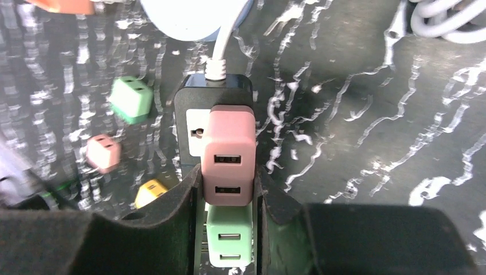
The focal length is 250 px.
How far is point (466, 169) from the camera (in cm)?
18.4
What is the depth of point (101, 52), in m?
0.32
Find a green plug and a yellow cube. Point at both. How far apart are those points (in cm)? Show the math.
Green plug: pixel (132, 95), depth ~ 28.8 cm
Yellow cube: pixel (152, 189), depth ~ 35.2 cm
Offset across the image ~ 12.1 cm
Depth offset = 35.2 - 28.8 = 6.4 cm
Straight-line distance = sqrt(offset across the image**2 + depth offset**2) = sqrt(12.1**2 + 6.4**2) = 13.7 cm
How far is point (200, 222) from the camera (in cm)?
10.8
